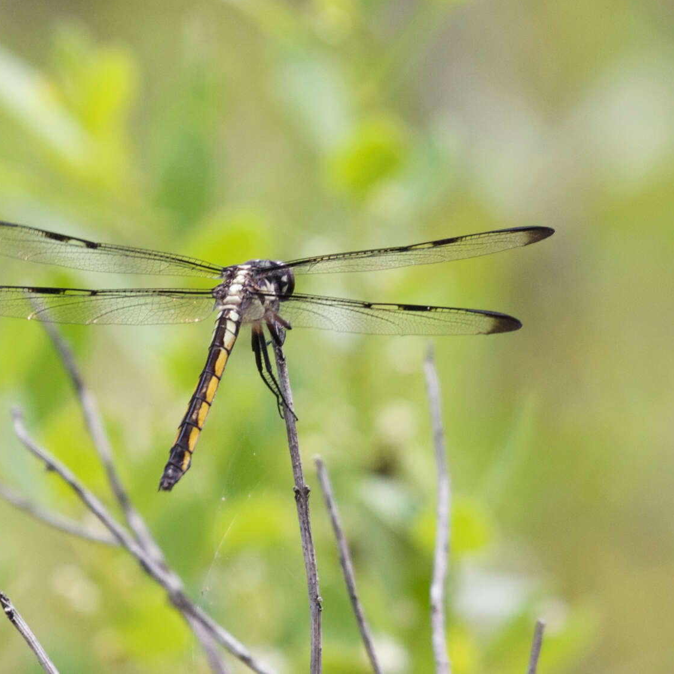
width (the green leaf at (186, 144)) (mm) = 11
lens-to-green leaf at (186, 144) distance (mm) = 255
